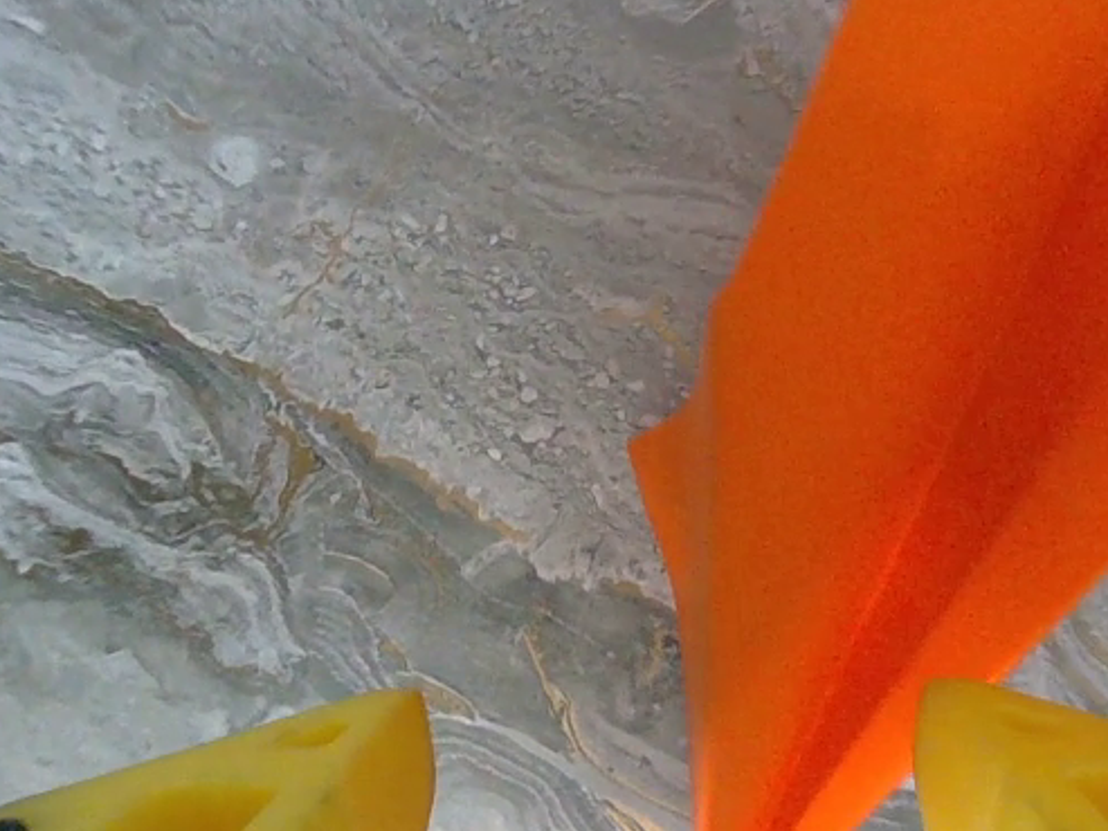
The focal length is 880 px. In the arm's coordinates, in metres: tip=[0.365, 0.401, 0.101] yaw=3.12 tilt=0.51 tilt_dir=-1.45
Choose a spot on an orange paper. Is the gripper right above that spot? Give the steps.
Orange paper: at (1070, 225)
Going straight down, the gripper lands at: (705, 608)
Gap right in the picture: about 0.070 m
Gap up in the picture: about 0.070 m
Picture right, in the arm's axes = (cos(yaw), sin(yaw)) = (cos(3.12), sin(3.12)) = (-1.000, 0.022)
Picture up, in the arm's axes = (-sin(yaw), cos(yaw)) = (-0.022, -1.000)
Move = gap right * picture right + gap up * picture up = 0.070 * (-1.000, 0.022) + 0.070 * (-0.022, -1.000) = (-0.072, -0.068) m
New position = tip + move = (0.365, 0.401) + (-0.072, -0.068) = (0.293, 0.333) m
Length of the move = sqrt((-0.072)^2 + (-0.068)^2) = 0.099 m
Lined up (within 0.02 m)? 0.099 >= 0.02, so no
